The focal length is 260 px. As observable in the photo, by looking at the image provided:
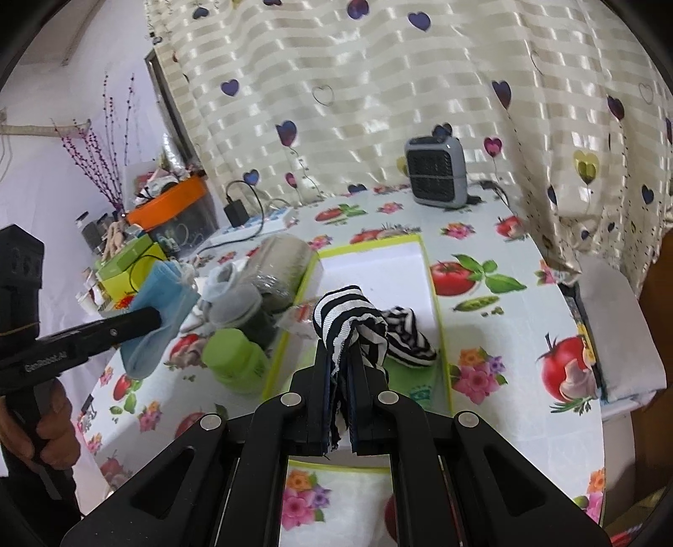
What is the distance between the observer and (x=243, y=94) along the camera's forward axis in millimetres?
504

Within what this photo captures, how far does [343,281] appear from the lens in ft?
1.158

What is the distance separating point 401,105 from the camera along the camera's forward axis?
45.4 centimetres

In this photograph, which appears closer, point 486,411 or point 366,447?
point 366,447

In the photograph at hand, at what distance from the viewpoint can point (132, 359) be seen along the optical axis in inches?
5.22

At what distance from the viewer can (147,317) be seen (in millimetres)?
146

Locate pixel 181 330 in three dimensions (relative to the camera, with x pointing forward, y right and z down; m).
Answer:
(0.386, -0.266, 0.084)

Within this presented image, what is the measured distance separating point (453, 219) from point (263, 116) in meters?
0.502

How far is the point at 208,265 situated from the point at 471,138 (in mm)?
688

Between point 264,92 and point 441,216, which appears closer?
point 441,216

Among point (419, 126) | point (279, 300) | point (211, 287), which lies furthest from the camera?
point (419, 126)

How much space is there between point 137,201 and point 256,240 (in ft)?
1.458

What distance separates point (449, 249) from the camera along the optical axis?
1.121 feet

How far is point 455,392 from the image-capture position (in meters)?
0.187

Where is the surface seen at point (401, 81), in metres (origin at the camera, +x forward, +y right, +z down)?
(0.414, 0.143, -0.428)

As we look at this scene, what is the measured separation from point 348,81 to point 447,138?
0.269 meters

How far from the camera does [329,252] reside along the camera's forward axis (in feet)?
1.221

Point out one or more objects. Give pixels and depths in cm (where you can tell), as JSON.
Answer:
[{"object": "green-edged box", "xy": [433, 302]}, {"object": "black-and-white striped sock", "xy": [349, 320], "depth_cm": 11.4}]
